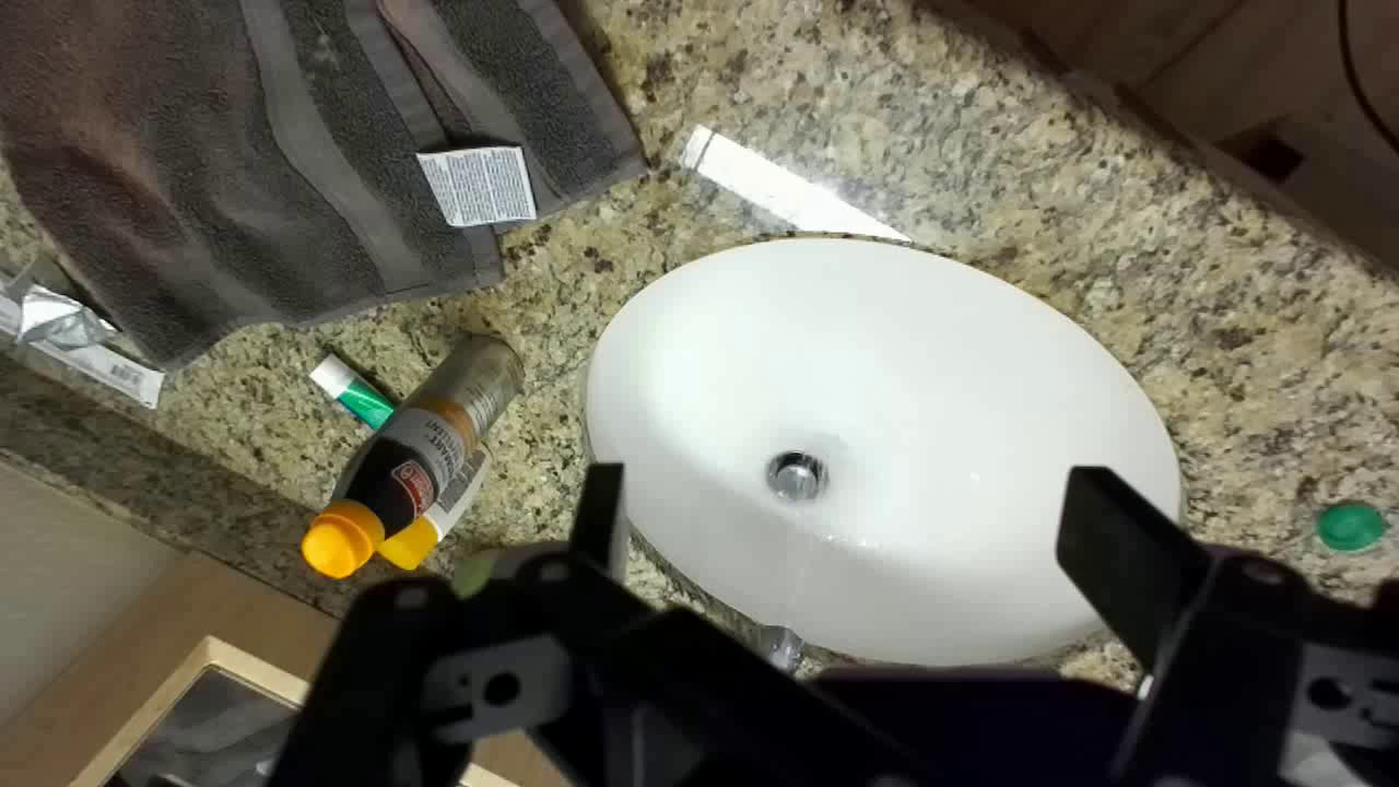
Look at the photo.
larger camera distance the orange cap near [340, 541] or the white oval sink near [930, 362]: The white oval sink
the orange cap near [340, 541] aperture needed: 3.4cm
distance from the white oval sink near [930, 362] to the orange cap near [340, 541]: 35.4cm
